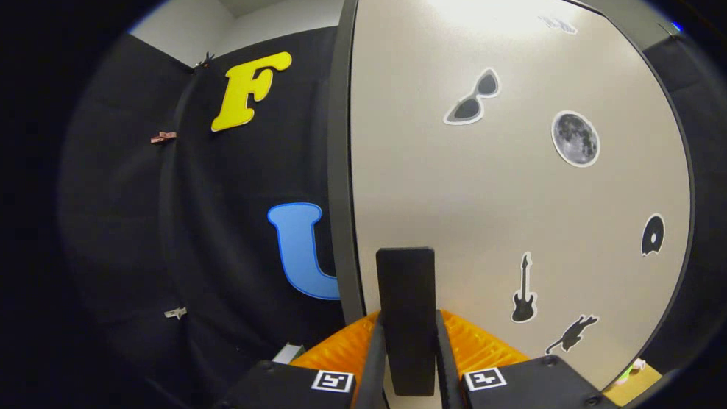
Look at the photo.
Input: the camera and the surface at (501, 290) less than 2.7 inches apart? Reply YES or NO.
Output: NO
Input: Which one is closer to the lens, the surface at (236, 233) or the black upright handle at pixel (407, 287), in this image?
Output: black upright handle at pixel (407, 287)
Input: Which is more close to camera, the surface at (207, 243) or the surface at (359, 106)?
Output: surface at (359, 106)
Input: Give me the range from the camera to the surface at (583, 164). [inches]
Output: 5.0
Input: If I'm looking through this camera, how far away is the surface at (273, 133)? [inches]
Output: 24.8
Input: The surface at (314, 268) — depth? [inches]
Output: 24.5
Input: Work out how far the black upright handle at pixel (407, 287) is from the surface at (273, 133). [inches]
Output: 25.7
